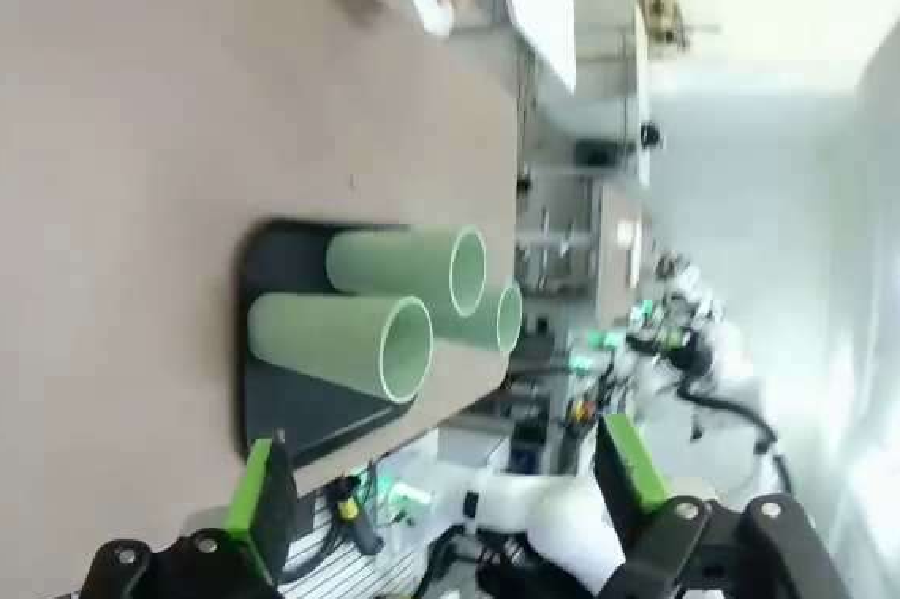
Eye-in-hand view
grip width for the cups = 7.6 cm
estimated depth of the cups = 44.7 cm
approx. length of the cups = 17.1 cm
